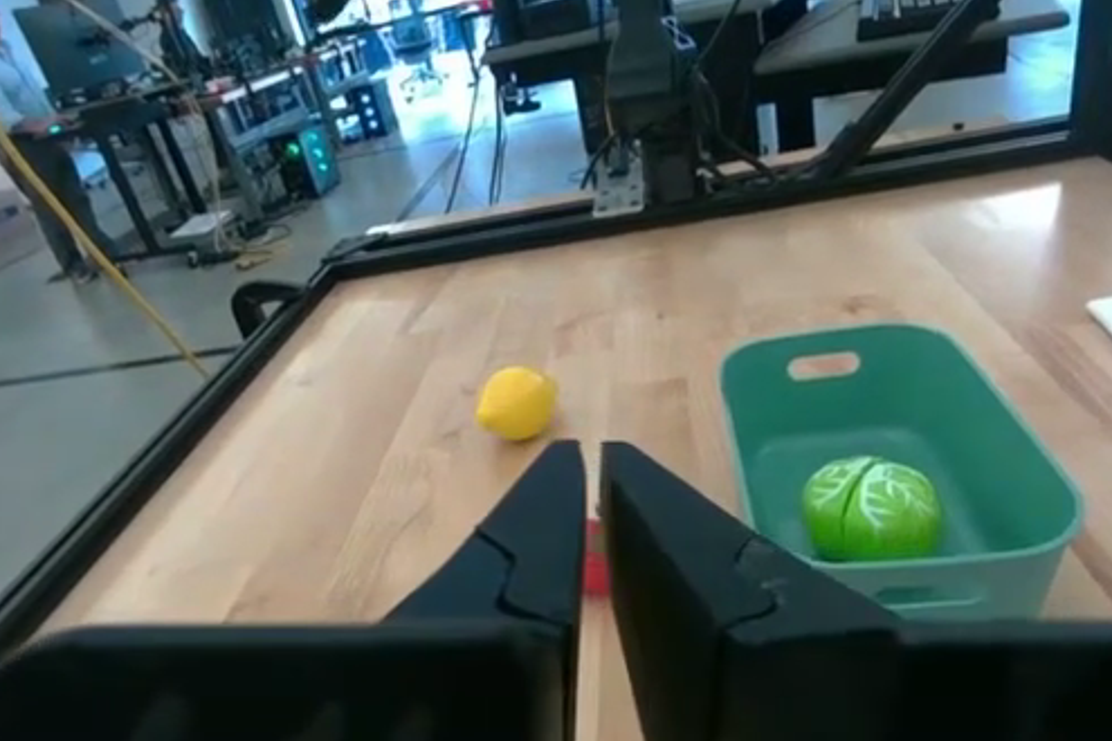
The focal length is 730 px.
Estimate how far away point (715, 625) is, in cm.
6.1
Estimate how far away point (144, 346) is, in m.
2.980
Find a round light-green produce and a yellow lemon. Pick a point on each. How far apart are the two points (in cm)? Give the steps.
Round light-green produce: at (870, 499), depth ≈ 26.8 cm
Yellow lemon: at (520, 391), depth ≈ 41.2 cm
Gap across the image ≈ 13.6 cm
Depth gap = 41.2 - 26.8 = 14.4 cm
Straight-line distance = √(gap across the image² + depth gap²) = √(13.6² + 14.4²) = 19.8 cm
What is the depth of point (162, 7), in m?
3.609
